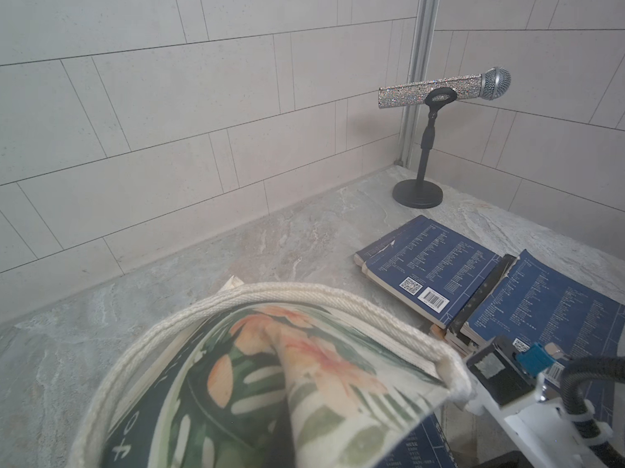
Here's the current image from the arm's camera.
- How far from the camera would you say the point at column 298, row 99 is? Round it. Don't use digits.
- Twenty-four inches.
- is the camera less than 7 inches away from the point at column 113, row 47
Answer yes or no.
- No.
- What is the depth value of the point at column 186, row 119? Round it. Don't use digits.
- Nineteen inches.
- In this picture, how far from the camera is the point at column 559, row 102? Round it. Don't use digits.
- Twenty-one inches.
